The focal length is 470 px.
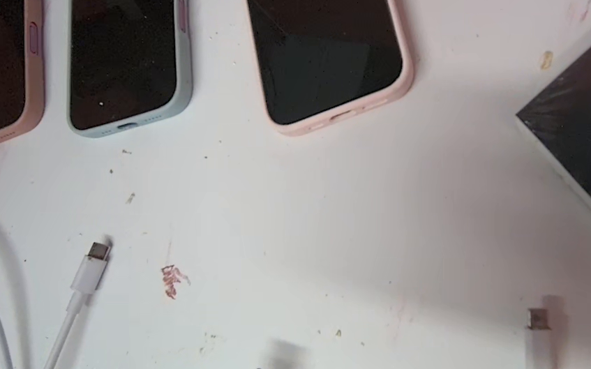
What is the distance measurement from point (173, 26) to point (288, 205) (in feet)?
0.375

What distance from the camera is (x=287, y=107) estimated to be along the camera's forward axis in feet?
0.741

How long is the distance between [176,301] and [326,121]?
0.358 feet

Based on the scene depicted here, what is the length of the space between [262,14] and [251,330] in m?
0.142

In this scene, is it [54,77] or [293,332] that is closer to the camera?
[293,332]

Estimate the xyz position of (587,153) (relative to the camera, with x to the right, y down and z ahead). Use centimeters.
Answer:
(11.2, -1.1, 16.2)

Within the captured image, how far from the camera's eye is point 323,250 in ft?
0.713

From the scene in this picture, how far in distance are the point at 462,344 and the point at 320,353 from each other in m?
0.062

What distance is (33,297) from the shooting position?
283mm

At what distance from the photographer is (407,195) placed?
8.04 inches

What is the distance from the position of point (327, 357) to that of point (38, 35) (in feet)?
0.821

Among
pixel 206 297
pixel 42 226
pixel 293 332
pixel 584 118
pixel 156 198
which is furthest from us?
pixel 42 226

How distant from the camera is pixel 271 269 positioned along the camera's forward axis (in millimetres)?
227

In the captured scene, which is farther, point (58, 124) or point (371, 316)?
point (58, 124)

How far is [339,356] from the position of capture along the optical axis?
206 millimetres

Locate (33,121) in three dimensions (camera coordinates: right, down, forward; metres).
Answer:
(-0.146, -0.035, 0.305)

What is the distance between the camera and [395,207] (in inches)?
8.11

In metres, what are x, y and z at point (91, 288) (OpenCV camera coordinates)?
(-0.097, 0.047, 0.262)

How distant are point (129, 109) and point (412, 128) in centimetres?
15.1

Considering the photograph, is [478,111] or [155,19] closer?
[478,111]

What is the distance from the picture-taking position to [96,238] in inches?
10.72

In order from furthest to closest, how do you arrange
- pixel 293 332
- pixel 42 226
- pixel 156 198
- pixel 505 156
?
pixel 42 226
pixel 156 198
pixel 293 332
pixel 505 156

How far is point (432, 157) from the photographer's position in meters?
0.202
